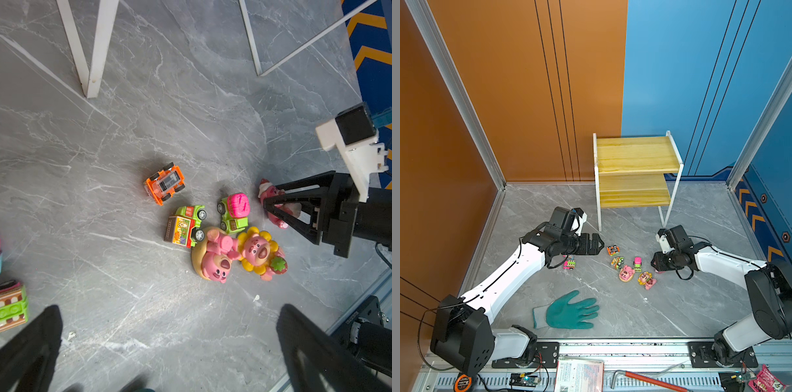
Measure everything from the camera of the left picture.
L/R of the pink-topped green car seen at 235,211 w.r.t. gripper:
Right
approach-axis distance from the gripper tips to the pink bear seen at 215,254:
13.7 cm
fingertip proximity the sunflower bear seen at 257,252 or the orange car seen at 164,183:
The orange car
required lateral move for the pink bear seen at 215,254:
Right
